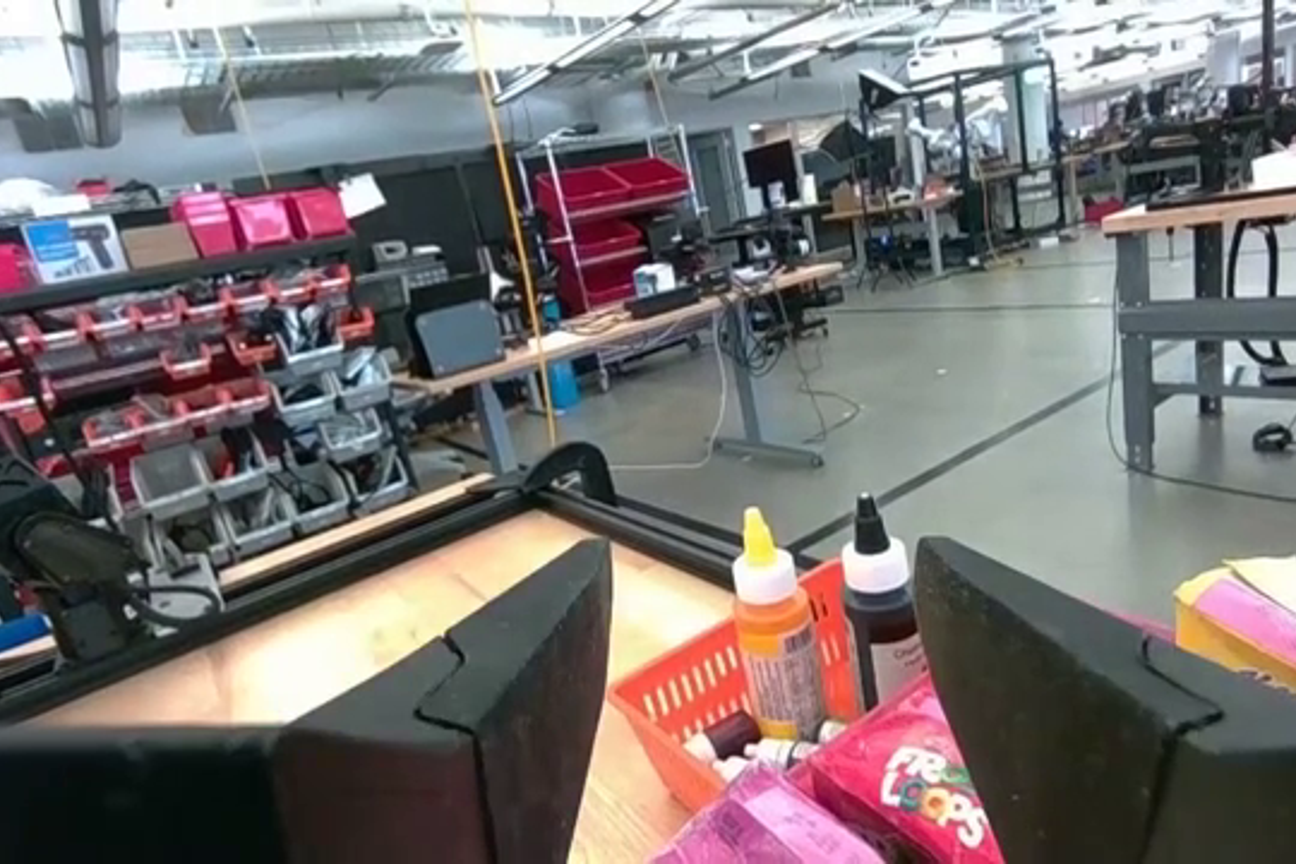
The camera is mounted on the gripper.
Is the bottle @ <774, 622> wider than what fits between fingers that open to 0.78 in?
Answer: yes
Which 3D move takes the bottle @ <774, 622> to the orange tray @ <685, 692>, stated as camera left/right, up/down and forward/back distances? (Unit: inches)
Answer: left by 1.5 in, down by 1.5 in, forward by 1.1 in
